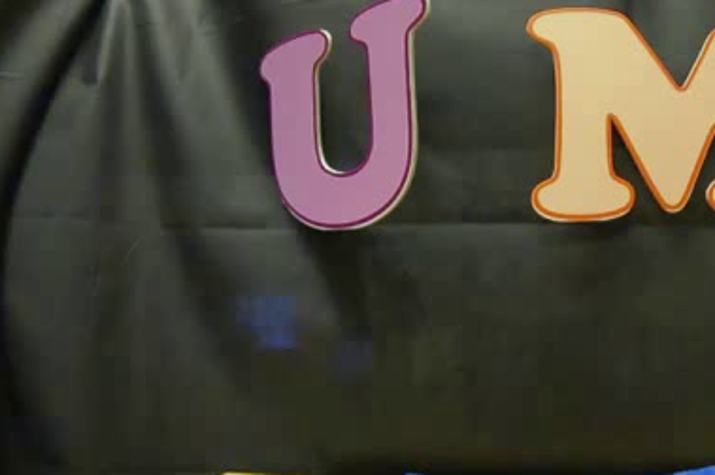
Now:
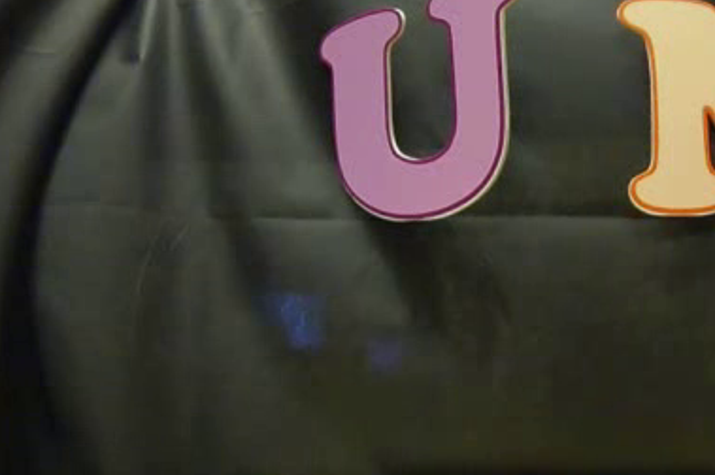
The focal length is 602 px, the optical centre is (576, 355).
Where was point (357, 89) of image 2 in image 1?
[290, 105]
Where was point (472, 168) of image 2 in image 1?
[387, 180]
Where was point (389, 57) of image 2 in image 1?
[318, 75]
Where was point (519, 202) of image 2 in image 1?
[434, 210]
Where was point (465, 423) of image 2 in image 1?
[386, 418]
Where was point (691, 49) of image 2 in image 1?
[597, 59]
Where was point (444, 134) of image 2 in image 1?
[364, 148]
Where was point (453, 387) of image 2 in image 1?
[375, 385]
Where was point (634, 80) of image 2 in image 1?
[542, 90]
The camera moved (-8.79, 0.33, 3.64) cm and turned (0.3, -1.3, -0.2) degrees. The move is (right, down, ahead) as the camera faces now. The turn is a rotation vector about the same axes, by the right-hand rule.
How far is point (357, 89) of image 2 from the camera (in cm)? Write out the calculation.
Same point in image 1: (290, 105)
Lens distortion: too large to triangulate
Estimated depth ≈ 62.5 cm
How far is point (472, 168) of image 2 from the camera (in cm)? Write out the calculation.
Same point in image 1: (387, 180)
Lens distortion: too large to triangulate
Estimated depth ≈ 62.4 cm
